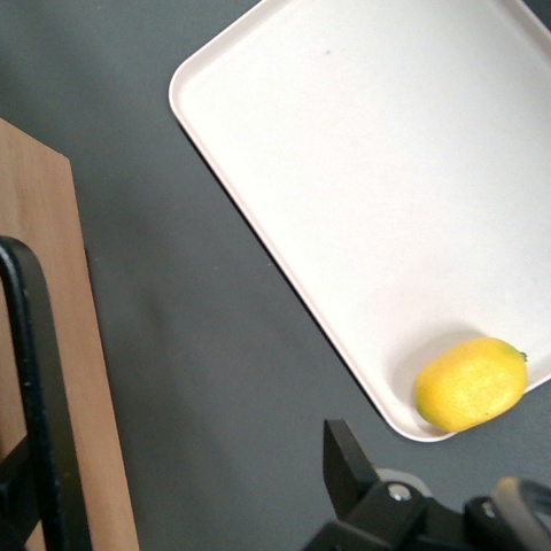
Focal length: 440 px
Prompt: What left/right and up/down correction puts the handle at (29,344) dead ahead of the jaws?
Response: 4 cm to the left; 4 cm up

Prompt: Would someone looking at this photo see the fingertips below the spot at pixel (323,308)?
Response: yes

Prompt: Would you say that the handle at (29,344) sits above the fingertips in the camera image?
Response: yes

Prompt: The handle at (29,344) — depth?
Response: 12 cm

